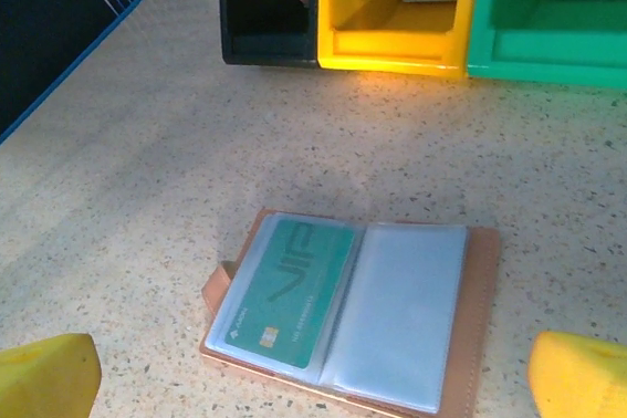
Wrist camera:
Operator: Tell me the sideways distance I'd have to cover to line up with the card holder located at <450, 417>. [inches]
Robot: right by 2.4
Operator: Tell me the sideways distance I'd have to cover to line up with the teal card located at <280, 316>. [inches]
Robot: left by 0.6
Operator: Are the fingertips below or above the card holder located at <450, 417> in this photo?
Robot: above
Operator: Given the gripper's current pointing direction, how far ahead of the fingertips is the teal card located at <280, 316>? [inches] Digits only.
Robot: 4.7
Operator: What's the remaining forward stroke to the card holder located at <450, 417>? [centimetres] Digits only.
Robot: 5.6
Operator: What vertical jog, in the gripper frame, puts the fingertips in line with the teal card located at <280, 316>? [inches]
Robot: down by 3.8
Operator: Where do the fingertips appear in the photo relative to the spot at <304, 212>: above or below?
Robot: below
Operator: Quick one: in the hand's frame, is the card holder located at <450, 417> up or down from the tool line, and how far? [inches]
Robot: down by 3.8
